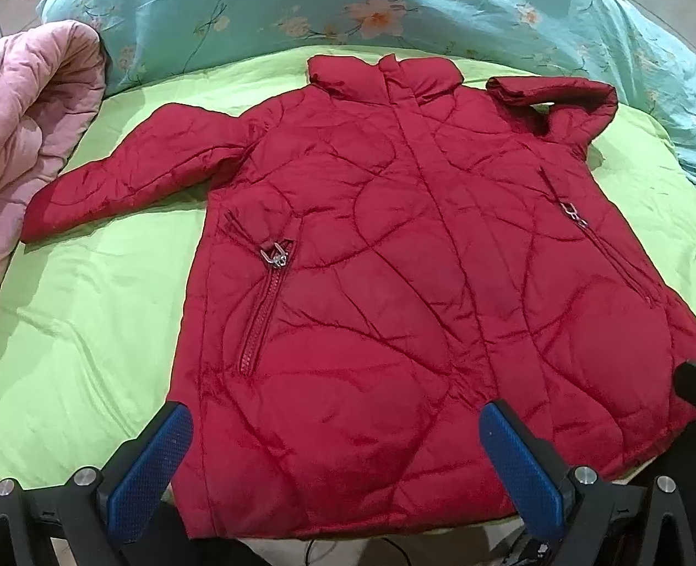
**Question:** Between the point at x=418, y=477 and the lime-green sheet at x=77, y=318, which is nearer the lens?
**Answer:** The point at x=418, y=477

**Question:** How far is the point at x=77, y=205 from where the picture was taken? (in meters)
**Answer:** 0.379 meters

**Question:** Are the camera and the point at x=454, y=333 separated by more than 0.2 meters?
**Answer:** Yep

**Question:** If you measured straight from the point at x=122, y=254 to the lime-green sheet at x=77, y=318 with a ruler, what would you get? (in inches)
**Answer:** 4.0 inches

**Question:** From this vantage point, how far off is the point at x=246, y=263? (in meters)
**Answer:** 0.314 meters

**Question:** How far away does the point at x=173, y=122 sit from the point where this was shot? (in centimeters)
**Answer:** 38.7 centimeters

